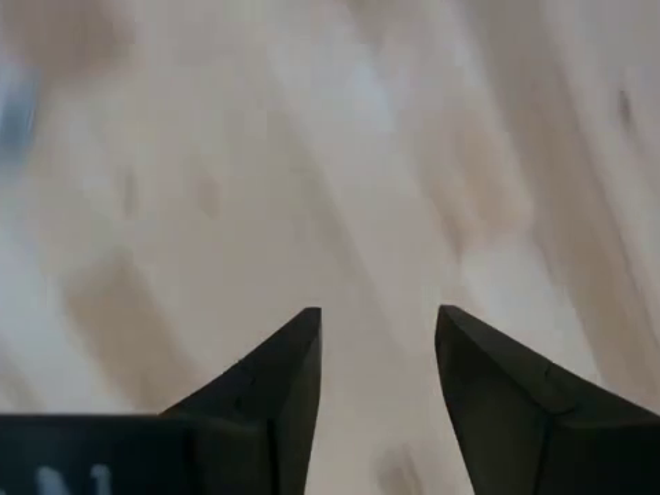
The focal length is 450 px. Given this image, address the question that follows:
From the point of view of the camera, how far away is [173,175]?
0.200 metres

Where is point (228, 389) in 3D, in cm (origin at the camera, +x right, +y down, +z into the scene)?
(-1.5, 2.1, 6.5)

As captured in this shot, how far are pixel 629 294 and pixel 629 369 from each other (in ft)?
0.136

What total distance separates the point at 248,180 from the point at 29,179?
95 millimetres

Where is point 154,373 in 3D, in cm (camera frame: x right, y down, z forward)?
(-8.4, 6.1, 21.7)

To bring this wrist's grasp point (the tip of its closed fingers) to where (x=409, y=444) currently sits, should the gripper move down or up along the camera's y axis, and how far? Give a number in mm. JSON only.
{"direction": "down", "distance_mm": 83}

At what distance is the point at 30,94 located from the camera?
0.192 m

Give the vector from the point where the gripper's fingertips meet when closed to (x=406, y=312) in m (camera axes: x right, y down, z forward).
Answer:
(0.023, 0.012, 0.109)

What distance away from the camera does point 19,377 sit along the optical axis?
215 millimetres

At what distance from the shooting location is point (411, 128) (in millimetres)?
201

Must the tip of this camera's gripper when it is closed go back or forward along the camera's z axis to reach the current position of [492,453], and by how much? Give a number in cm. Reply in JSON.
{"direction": "back", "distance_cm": 3.4}

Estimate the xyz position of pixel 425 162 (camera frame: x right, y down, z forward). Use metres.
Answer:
(0.044, -0.039, 0.204)

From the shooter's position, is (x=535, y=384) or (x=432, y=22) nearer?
(x=535, y=384)

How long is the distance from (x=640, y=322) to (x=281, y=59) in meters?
0.219

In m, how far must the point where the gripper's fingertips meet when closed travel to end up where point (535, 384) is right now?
0.046

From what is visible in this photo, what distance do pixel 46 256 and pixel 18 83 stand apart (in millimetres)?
74

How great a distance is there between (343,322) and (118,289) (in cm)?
10.6

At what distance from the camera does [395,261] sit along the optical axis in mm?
212

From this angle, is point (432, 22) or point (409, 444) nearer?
point (432, 22)

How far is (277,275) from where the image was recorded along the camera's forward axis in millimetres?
211

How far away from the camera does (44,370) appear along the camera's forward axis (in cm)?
21.4

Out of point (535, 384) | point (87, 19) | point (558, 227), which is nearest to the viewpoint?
point (535, 384)

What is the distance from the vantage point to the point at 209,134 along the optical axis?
198 millimetres

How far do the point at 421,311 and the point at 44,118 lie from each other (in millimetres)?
189

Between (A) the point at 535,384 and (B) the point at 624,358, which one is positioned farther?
(B) the point at 624,358

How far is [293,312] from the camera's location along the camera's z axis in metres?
0.215

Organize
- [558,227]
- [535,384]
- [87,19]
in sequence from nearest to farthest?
[535,384] < [87,19] < [558,227]
